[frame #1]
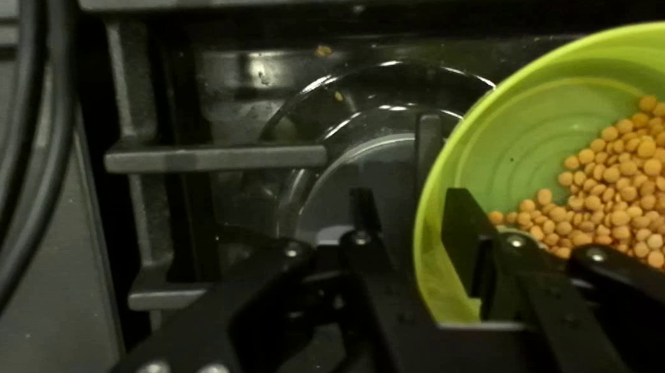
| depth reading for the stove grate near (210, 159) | 0.175 m |
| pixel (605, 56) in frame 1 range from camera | 0.140 m |
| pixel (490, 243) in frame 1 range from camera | 0.131 m |
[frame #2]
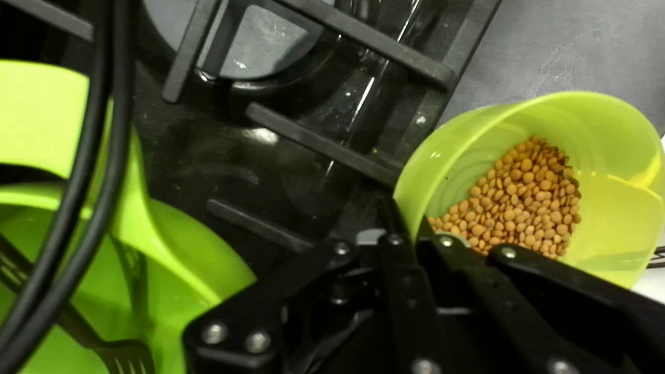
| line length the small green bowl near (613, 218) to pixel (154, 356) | 0.253 m |
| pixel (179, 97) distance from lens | 0.198 m |
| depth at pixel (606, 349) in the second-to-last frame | 0.081 m |
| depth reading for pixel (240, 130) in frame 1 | 0.243 m |
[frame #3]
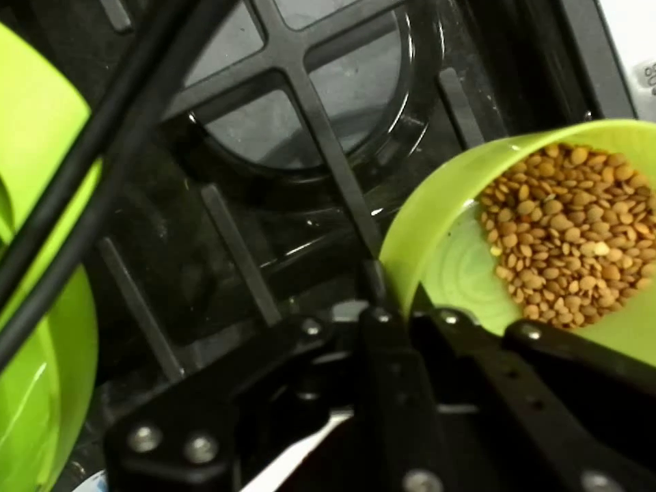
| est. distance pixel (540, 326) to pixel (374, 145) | 0.169 m |
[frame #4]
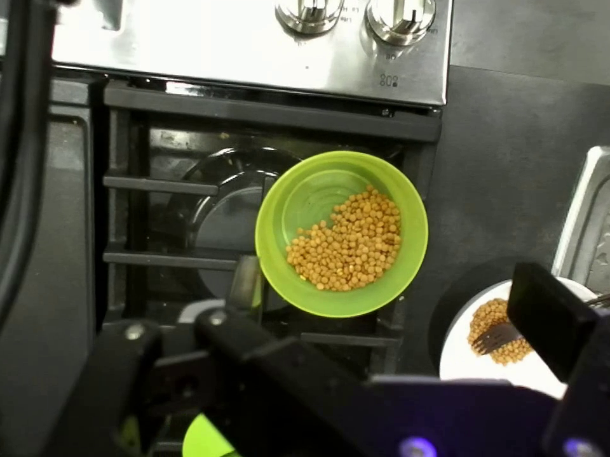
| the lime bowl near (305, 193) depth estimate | 0.349 m |
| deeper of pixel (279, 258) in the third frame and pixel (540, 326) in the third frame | pixel (279, 258) in the third frame |
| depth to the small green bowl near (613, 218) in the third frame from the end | 0.177 m |
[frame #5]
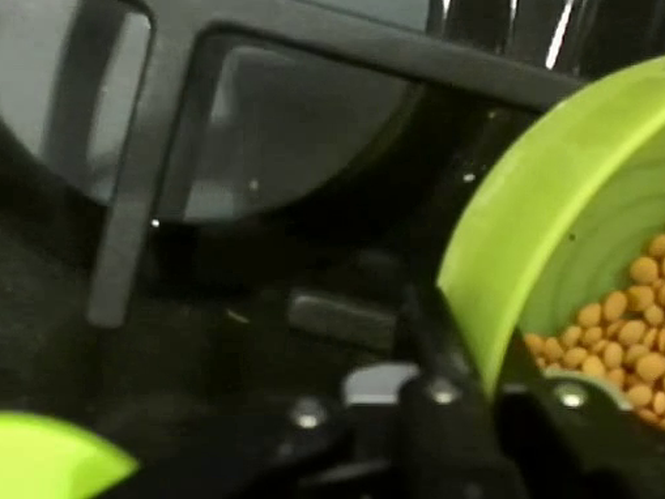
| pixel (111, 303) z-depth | 0.204 m |
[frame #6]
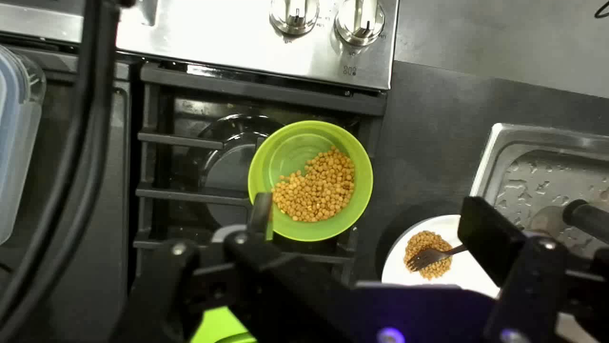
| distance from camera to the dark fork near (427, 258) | 0.522 m |
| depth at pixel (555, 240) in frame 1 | 0.168 m |
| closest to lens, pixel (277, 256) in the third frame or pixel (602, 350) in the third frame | pixel (602, 350) in the third frame |
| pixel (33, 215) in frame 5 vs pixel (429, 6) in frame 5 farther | pixel (33, 215) in frame 5 |
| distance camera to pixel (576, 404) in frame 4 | 0.080 m |
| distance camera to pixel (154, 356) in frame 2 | 0.223 m |
